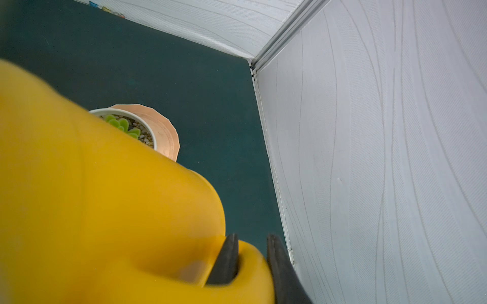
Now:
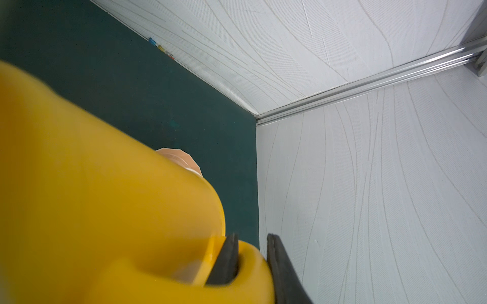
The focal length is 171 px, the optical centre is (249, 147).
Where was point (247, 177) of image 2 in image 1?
[248, 127]
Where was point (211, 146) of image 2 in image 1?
[190, 99]
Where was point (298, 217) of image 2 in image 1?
[315, 157]
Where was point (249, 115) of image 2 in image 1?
[241, 60]
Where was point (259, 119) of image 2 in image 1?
[255, 63]
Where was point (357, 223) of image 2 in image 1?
[388, 142]
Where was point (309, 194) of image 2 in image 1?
[323, 126]
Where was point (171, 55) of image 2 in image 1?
[120, 13]
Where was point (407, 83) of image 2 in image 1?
out of view
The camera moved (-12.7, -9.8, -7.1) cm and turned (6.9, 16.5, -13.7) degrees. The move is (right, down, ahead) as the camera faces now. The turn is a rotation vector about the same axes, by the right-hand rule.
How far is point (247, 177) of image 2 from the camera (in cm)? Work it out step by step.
Same point in image 1: (248, 127)
Lens distortion: small
With the camera's turn undone = (248, 127) rotated by (-6.9, -16.5, 13.7) degrees = (200, 142)
Disparity in x = 200 - 247 = -47 px
Pixels from centre = 200 - 249 = -49 px
Depth = (focal length * move right - pixels from centre * move ahead) / disparity = (171 * (-12.7) - (-49) * (-7.1)) / (-47) = (-2171.7 - 347.9) / (-47) = -2519.6 / (-47) = 53.6 cm
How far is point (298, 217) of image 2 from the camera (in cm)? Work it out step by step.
Same point in image 1: (315, 157)
Lens distortion: small, but non-square pixels can throw off triangulation
Depth by eye ~ 52.0 cm
